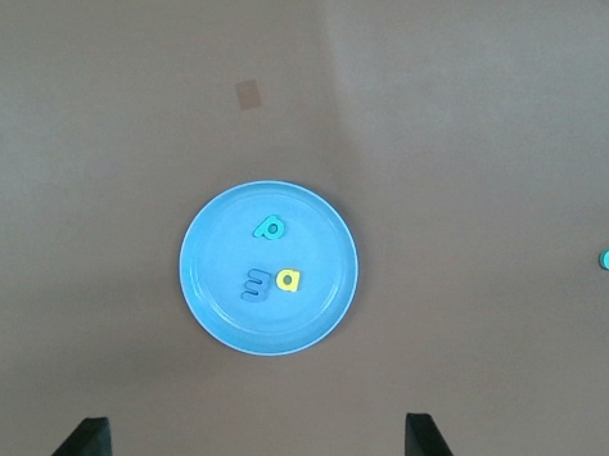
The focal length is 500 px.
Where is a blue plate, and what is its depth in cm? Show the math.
Position in the image: (225, 310)
Opposite edges: (179, 268), (359, 268)
Apparent size = 359 - 179 = 180 px
True size ≈ 20.0 cm
Distance from the camera = focal length · true size / apparent size = 500 · 20.0 / 180 = 55.6 cm
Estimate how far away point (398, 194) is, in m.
0.56
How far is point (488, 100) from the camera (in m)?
0.55
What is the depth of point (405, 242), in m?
0.57
